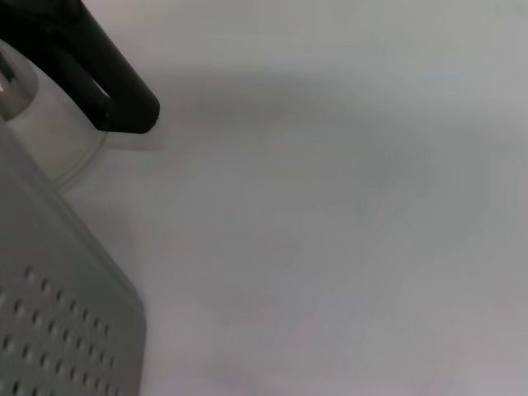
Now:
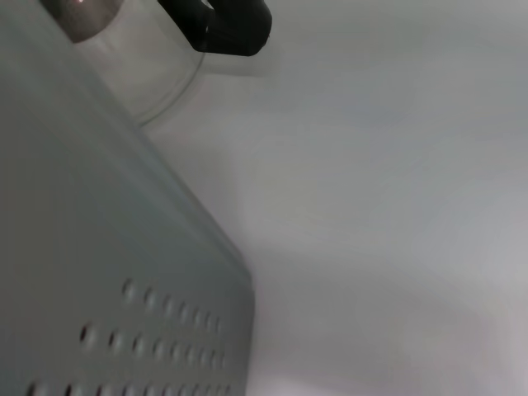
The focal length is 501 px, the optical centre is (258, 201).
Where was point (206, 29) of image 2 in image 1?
[106, 114]
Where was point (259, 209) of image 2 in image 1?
[152, 253]
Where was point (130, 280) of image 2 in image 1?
[31, 268]
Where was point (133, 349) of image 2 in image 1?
[32, 321]
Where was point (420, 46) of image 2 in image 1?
[275, 126]
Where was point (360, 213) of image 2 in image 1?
[232, 251]
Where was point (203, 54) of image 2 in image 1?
[105, 134]
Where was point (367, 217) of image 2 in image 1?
[238, 254]
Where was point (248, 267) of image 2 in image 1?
[142, 301]
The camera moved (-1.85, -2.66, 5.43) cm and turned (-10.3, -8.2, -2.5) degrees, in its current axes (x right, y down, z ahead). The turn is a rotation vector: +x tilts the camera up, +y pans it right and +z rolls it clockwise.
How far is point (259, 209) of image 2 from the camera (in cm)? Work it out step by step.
In image 1: (152, 253)
Lens distortion: small
With the camera's turn undone = (152, 253) rotated by (10.3, 8.2, 2.5) degrees = (225, 159)
Parallax in y = 159 - 209 = -50 px
Pixels from centre = 159 - 201 = -42 px
Depth = (focal length × move down - pixels from centre × move ahead) / parallax = (501 × (-2.66) - (-42) × 5.43) / (-50) = (-1332.66 - (-228.06)) / (-50) = -1104.6 / (-50) = 22.1 cm
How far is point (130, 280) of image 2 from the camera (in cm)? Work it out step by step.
In image 1: (31, 268)
Lens distortion: small
With the camera's turn undone = (31, 268) rotated by (10.3, 8.2, 2.5) degrees = (113, 168)
Parallax in y = 168 - 280 = -112 px
Pixels from centre = 168 - 201 = -33 px
Depth = (focal length × move down - pixels from centre × move ahead) / parallax = (501 × (-2.66) - (-33) × 5.43) / (-112) = (-1332.66 - (-179.19)) / (-112) = -1153.47 / (-112) = 10.3 cm
